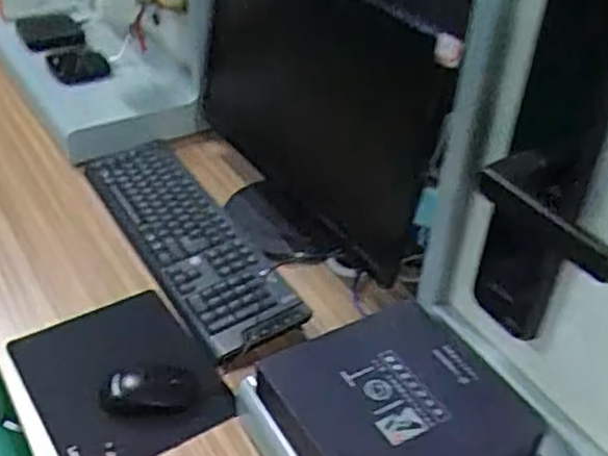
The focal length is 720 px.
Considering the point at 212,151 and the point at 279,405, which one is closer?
the point at 279,405

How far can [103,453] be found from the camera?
2.475 feet

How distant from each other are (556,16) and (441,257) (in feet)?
1.079

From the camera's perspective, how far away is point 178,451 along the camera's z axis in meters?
0.759

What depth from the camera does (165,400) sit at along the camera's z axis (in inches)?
31.36

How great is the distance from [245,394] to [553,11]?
477mm

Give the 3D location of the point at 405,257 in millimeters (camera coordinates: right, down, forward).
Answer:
(138, 40, 984)

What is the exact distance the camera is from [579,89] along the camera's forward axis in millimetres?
607

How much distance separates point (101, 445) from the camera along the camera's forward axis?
2.486 feet

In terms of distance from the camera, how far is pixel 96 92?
1.277 m

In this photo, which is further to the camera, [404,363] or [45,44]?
[45,44]

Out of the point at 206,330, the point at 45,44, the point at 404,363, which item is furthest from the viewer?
the point at 45,44

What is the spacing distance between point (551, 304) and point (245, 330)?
1.229ft

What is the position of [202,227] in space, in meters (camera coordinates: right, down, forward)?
(-0.145, -0.001, 1.023)

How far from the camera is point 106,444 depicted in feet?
2.485

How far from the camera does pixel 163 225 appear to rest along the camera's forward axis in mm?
1023

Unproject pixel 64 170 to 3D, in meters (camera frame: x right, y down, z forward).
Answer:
(-0.382, -0.092, 1.137)

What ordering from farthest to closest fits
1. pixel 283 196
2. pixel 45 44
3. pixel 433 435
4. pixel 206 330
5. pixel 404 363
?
pixel 45 44, pixel 283 196, pixel 206 330, pixel 404 363, pixel 433 435

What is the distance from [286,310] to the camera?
0.906 metres

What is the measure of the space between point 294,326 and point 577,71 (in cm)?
45.5

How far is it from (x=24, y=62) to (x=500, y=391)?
42.26 inches

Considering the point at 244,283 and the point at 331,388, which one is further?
the point at 244,283

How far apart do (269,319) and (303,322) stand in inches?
1.71
